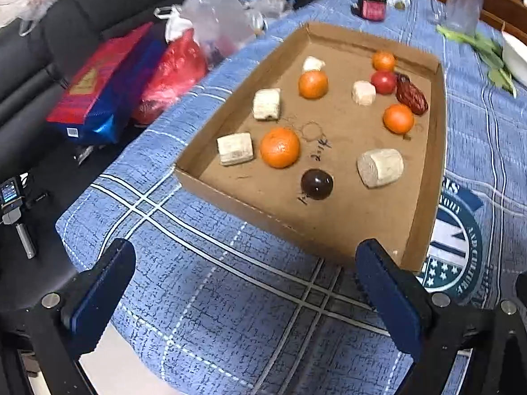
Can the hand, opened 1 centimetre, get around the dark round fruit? No
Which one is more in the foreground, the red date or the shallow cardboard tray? The shallow cardboard tray
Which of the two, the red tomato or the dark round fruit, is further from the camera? The red tomato
